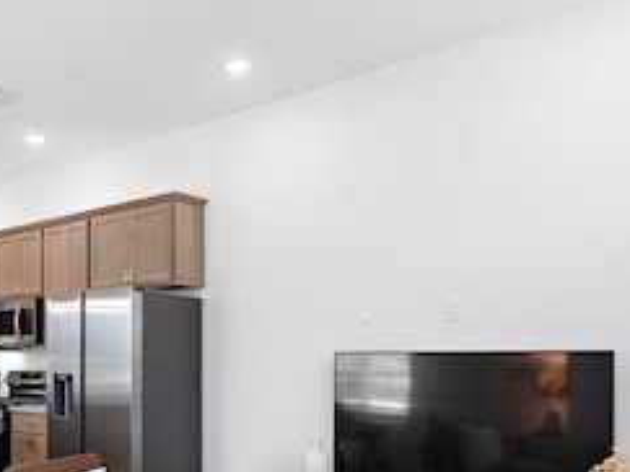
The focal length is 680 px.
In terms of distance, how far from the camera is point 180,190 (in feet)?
17.3

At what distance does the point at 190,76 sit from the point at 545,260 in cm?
237

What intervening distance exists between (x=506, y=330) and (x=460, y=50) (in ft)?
5.34

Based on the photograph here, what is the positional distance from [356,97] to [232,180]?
3.50 ft

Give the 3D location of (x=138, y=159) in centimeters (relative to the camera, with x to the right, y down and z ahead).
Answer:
(-148, -60, 560)

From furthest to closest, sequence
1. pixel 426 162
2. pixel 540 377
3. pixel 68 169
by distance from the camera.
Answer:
pixel 68 169 > pixel 426 162 > pixel 540 377

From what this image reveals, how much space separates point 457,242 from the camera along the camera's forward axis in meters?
4.06

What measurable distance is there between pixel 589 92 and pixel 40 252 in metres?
4.32

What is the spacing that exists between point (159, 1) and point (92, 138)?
2.21m

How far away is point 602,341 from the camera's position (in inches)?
140

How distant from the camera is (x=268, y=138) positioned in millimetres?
4892

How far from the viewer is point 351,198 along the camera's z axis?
4.49 meters

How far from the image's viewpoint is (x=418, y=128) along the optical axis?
14.2 ft

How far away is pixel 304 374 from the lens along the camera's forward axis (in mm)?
4449

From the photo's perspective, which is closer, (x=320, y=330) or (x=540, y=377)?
(x=540, y=377)

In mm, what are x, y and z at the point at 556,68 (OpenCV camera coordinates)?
(1215, -828, 3920)

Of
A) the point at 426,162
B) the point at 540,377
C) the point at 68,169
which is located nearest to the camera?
the point at 540,377

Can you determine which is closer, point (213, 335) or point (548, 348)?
point (548, 348)

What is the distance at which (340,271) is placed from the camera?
4.43 metres

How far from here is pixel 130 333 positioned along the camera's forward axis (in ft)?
14.6

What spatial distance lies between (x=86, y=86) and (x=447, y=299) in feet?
8.67

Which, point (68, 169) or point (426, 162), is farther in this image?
point (68, 169)

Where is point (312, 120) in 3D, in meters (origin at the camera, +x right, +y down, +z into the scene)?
(-0.05, -0.73, 4.73)
